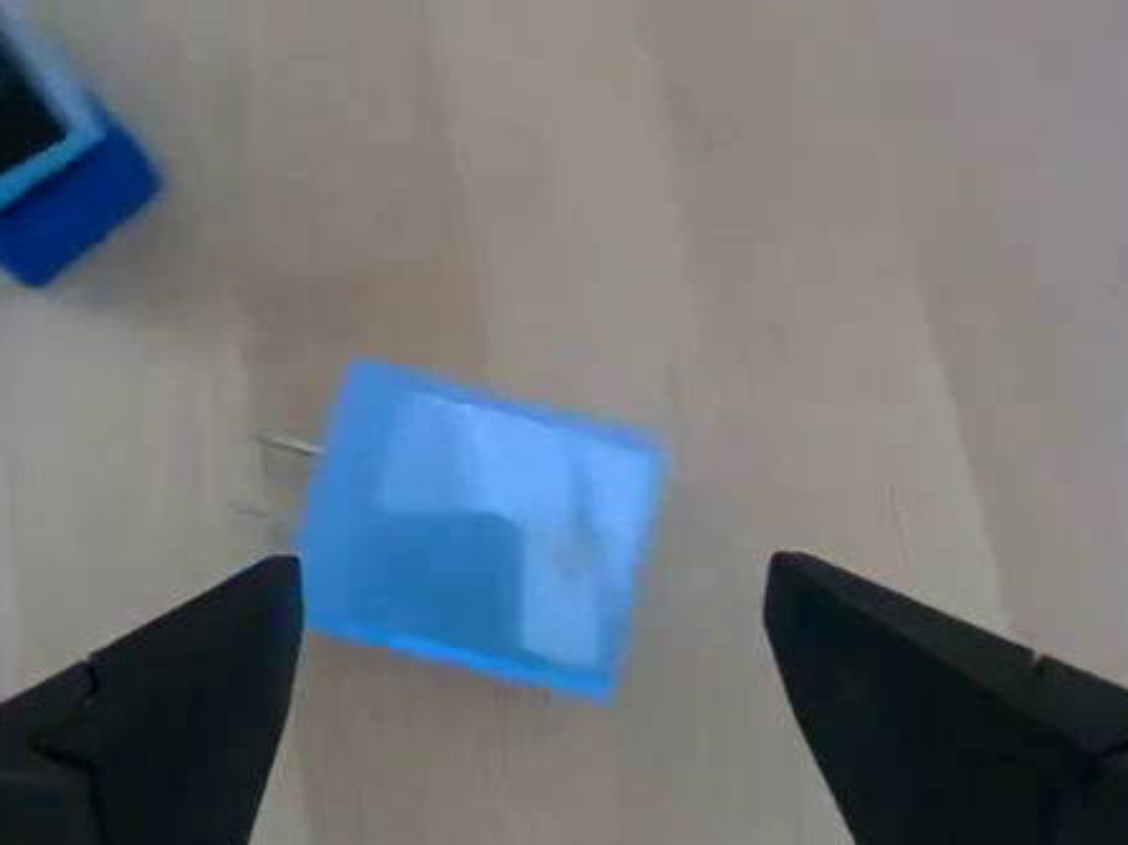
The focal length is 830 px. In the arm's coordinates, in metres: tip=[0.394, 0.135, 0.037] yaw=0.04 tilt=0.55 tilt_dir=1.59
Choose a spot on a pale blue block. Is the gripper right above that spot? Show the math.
Pale blue block: at (474, 540)
Spot straight below the gripper: (534, 600)
Error right in the image ~ -0.010 m
Error up in the image ~ 0.009 m
Image right, in the arm's axes = (cos(yaw), sin(yaw)) = (cos(0.04), sin(0.04)) = (0.999, 0.040)
Image up, in the arm's axes = (-sin(yaw), cos(yaw)) = (-0.040, 0.999)
Move = error right * image right + error up * image up = -0.010 * (0.999, 0.040) + 0.009 * (-0.040, 0.999) = (-0.010, 0.009) m
Target = tip + move = (0.394, 0.135) + (-0.010, 0.009) = (0.384, 0.144) m
Length of the move = sqrt((-0.010)**2 + 0.009**2) = 0.013 m
Lined up (within 0.02 m)? 0.013 < 0.02, so yes
